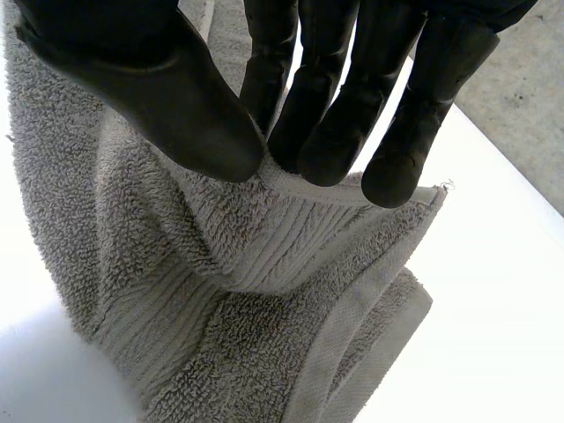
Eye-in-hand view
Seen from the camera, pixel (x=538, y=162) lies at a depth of 577mm.
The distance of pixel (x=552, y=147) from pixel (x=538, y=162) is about 29mm.
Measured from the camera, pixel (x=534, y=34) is 537mm away.
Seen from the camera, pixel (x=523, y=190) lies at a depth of 557mm.
